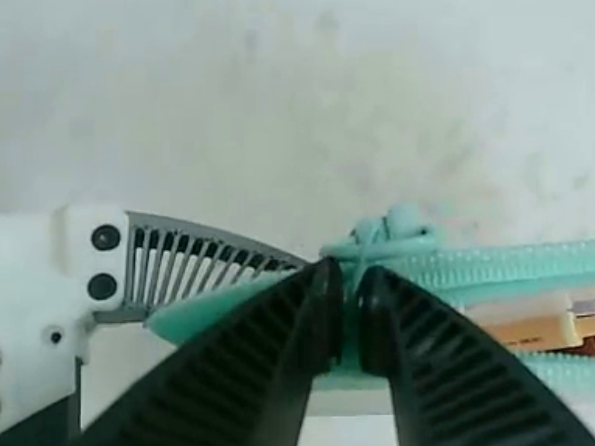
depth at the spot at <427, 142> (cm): 36
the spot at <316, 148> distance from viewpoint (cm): 36
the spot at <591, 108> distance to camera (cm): 36
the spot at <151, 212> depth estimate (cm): 36
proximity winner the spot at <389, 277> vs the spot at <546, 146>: spot at <389, 277>
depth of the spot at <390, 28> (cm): 37
